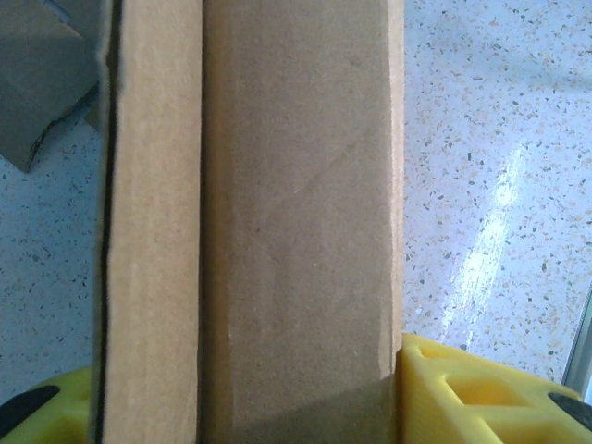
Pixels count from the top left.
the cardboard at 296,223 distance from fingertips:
4.0 centimeters.
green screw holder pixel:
No green screw holder in this image.
